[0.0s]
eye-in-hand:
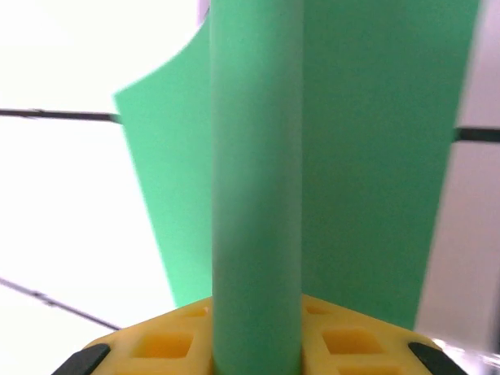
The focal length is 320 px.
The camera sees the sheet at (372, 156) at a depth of 3.6 inches.
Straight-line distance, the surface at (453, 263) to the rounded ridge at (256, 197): 2.8 inches.
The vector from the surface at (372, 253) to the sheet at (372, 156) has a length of 1.1 inches.
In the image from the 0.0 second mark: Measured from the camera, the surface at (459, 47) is 3.2 inches away.
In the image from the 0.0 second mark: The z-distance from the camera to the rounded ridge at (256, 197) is 2.2 inches.
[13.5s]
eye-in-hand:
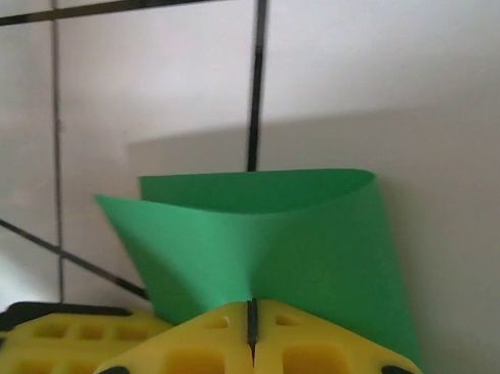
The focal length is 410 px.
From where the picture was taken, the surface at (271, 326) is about 3.1 inches away.
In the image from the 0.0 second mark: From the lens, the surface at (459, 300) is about 3.6 inches away.
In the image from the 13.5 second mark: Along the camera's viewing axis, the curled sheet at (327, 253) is 3.4 inches out.
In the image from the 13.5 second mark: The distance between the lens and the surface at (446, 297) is 3.4 inches.
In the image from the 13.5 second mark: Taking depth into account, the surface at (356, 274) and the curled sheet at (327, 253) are 0.3 inches apart.
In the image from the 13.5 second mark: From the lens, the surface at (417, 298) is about 3.6 inches away.
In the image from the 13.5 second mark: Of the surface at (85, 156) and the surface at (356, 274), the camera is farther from the surface at (85, 156).
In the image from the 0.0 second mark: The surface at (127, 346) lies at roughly 2.5 inches from the camera.
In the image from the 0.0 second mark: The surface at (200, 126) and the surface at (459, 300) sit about 3.8 inches from each other.
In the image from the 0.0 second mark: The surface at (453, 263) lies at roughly 3.6 inches from the camera.
